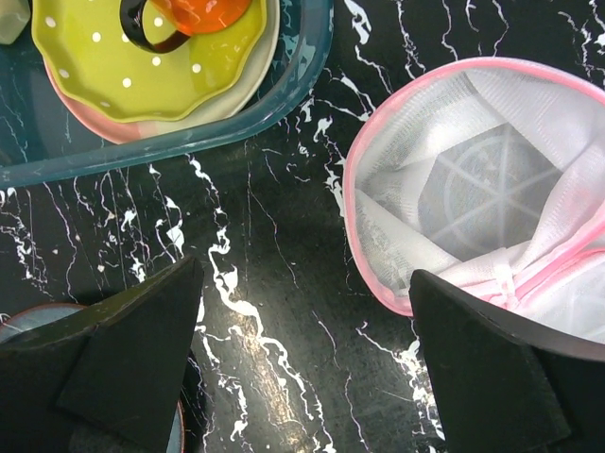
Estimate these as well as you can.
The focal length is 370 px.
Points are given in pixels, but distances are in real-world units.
(1) I'd like to know the distance between point (414, 92) and point (509, 407). A rough figure will do.
Solution: 8 inches
(2) When you look at this picture and think about how far things are from the camera, which would you say is nearer, point (139, 246) or point (414, 92)?
Solution: point (414, 92)
(3) Point (509, 407) vs point (147, 311), which is nearer the lens?
Solution: point (509, 407)
(4) Range to point (237, 395)? A rough figure will do.
Solution: 13 inches
(5) I'm wondering how far point (457, 377) is from point (171, 276). A rough figure will do.
Solution: 4 inches
(6) Estimate how far from the lens point (457, 377) is. A rough figure will do.
Solution: 4 inches
(7) distance from camera to point (171, 276)? A rough figure will do.
Solution: 5 inches
